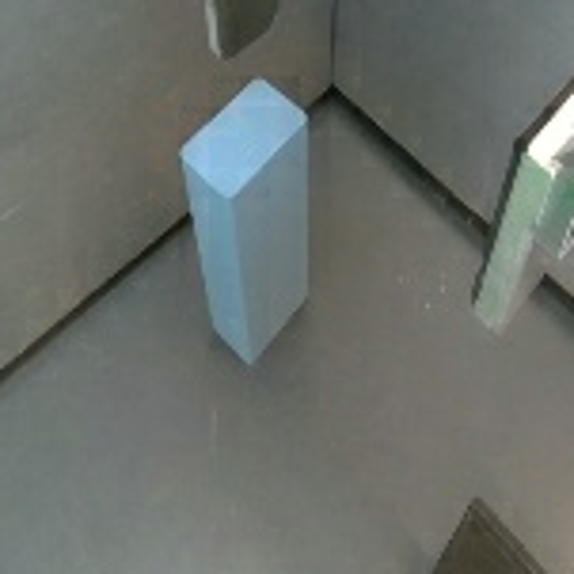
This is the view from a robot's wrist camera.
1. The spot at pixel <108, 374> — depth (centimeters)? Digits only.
32.5
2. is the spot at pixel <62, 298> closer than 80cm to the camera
yes
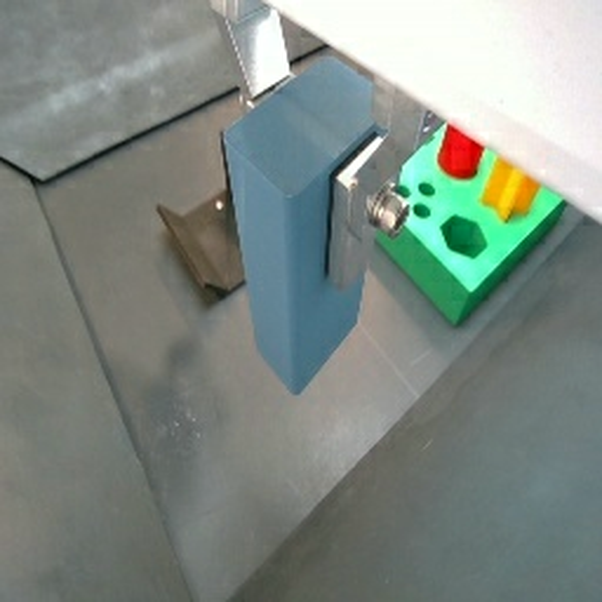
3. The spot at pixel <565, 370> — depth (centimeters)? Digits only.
28.9
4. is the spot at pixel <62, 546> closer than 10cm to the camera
no
